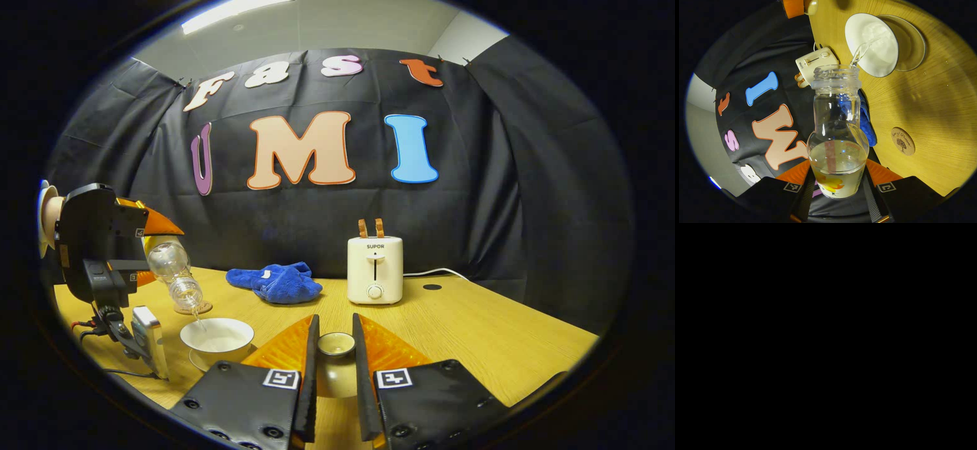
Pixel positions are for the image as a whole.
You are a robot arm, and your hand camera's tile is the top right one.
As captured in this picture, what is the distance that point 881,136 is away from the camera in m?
0.33

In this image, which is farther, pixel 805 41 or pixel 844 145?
pixel 805 41

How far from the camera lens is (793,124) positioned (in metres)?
0.53

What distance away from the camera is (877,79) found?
0.20 m

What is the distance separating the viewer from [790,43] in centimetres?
46.0

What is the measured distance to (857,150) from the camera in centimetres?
7.7

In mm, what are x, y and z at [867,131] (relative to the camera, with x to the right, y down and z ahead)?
(141, 83, 354)

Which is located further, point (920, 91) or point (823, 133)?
point (920, 91)

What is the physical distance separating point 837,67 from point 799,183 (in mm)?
115

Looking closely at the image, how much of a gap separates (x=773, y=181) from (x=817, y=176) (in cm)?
4.5

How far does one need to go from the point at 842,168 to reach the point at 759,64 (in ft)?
2.31

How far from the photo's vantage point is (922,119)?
0.386 ft

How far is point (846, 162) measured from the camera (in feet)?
0.24

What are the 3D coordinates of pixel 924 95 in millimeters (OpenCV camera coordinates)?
(132, -29, 96)

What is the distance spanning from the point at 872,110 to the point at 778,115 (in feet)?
1.54

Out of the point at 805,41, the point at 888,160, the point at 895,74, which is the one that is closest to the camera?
the point at 895,74

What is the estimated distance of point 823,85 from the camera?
7.3 cm
